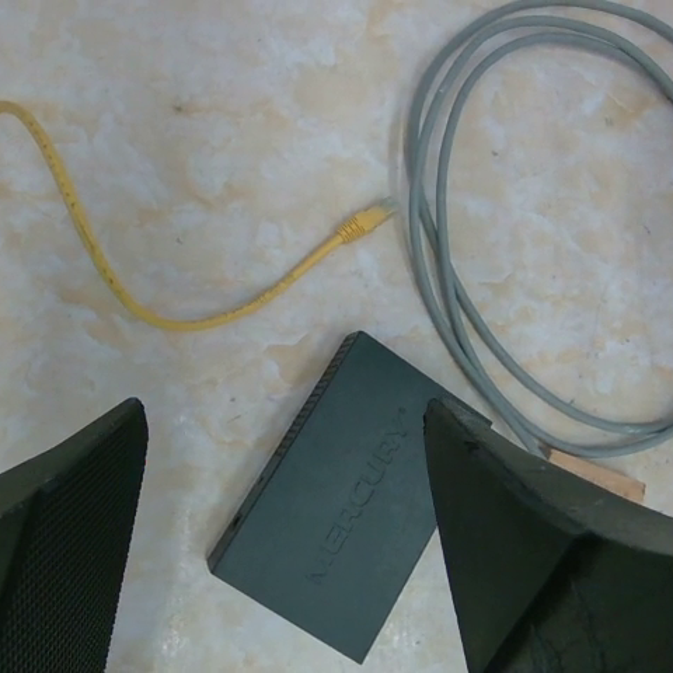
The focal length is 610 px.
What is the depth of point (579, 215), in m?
0.426
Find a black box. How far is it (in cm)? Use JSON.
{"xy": [318, 547], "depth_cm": 33.4}
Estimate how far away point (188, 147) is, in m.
0.370
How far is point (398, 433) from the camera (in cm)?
35.2
